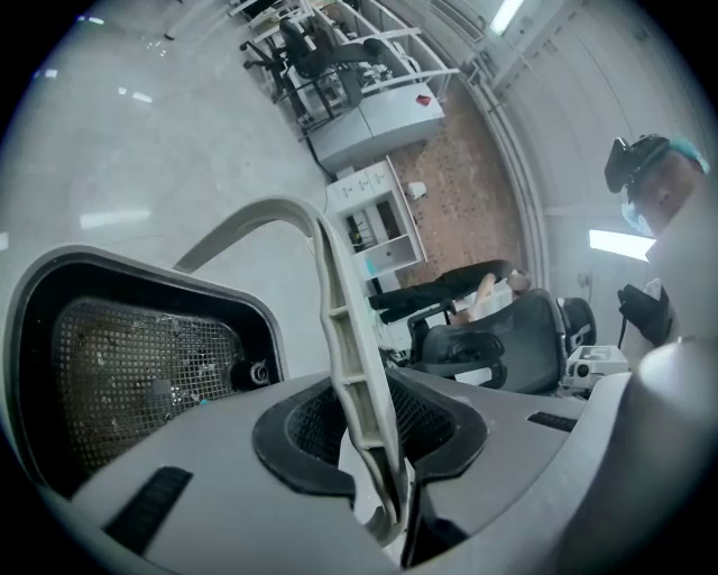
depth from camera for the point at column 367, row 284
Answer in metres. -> Roughly 2.14 m
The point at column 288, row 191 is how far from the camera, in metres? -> Roughly 0.80 m
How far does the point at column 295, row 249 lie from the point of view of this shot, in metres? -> Roughly 0.72 m
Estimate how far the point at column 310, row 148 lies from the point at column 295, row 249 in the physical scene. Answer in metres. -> Roughly 1.46 m
